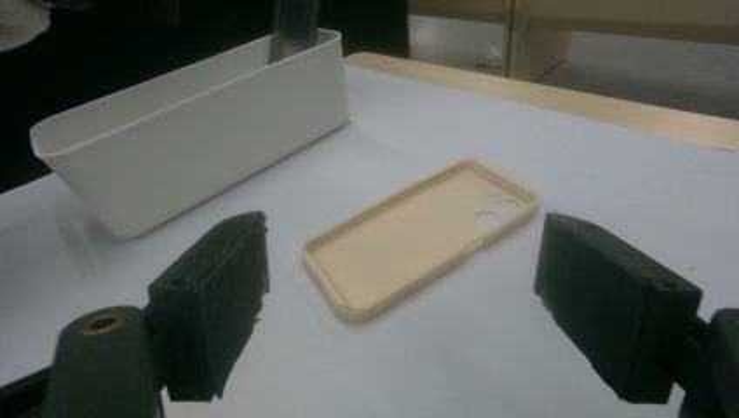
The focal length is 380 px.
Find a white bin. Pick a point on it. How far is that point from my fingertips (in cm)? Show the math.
Where the fingertips would meet: pixel (399, 230), depth: about 11.2 cm
White bin: pixel (192, 131), depth: about 31.7 cm
Forward = object depth - fingertip depth = 31.7 - 11.2 = 20.5 cm
Right of the fingertips: about -15.7 cm
Down from the fingertips: about -7.1 cm
Distance = sqrt(forward^2 + right^2 + down^2) = sqrt(20.5^2 + (-15.7)^2 + (-7.1)^2) = 26.8 cm
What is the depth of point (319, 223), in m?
0.310
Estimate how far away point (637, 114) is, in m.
0.397
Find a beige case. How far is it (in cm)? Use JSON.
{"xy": [419, 242], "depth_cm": 27.5}
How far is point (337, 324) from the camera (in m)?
0.235
